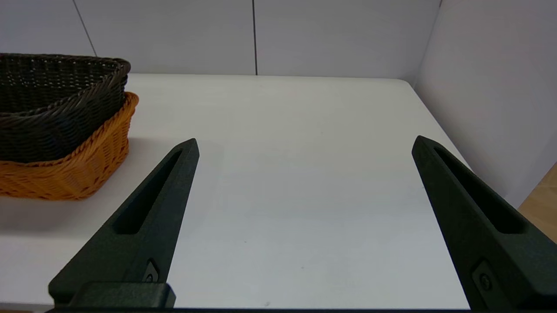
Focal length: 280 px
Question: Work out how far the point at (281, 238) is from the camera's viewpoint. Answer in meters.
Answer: 0.318 m.

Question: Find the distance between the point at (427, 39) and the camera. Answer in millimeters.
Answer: 604 mm.

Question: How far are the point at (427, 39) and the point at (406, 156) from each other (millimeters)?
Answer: 331 mm.

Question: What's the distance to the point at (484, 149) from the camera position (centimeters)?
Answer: 43.2 cm.

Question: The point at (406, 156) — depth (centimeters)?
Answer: 43.5 cm.

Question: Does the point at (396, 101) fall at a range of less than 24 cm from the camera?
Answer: Nope.

